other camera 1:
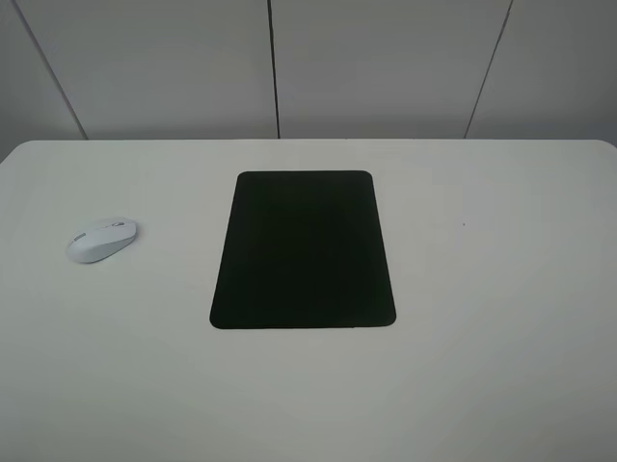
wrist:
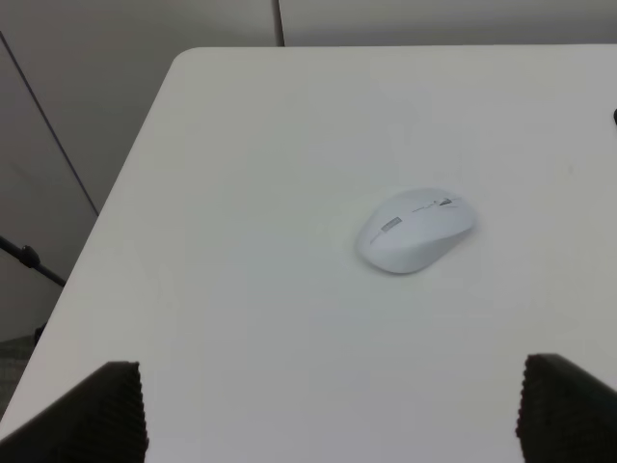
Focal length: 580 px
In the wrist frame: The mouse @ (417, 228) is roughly 0.06 meters across.
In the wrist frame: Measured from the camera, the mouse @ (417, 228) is 0.45 meters away.
